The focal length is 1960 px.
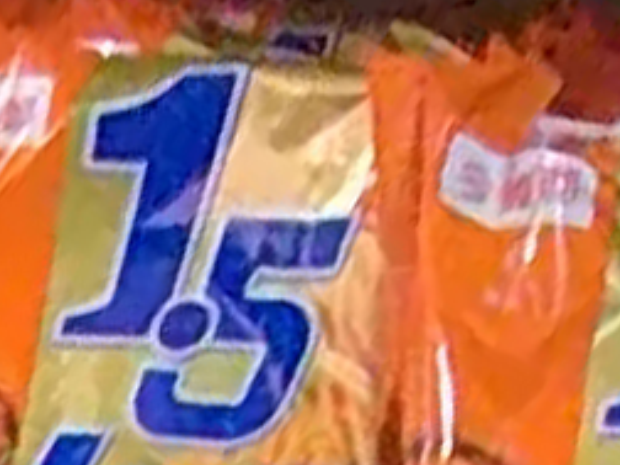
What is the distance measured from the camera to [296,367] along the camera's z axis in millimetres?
504

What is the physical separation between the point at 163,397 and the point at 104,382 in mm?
17

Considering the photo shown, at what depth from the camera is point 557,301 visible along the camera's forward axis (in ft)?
1.570

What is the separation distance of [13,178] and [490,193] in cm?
12.9

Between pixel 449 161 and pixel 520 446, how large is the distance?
7.5 centimetres

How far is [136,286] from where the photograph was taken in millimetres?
524

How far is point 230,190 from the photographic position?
0.531 metres

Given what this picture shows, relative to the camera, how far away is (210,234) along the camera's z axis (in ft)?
1.723

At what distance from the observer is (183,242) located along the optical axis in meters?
0.527

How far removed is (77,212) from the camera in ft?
1.705

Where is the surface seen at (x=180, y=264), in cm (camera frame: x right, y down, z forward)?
(-3.4, 0.8, 51.8)

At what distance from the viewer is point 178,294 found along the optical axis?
519mm

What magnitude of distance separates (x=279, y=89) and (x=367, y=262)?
57 mm

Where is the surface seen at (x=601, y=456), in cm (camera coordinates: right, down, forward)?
(7.0, 5.4, 46.8)

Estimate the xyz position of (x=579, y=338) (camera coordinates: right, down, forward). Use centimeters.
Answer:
(6.6, 2.6, 47.8)

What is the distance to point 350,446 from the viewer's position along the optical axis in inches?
19.31

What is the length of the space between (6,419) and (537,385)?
14.1 centimetres
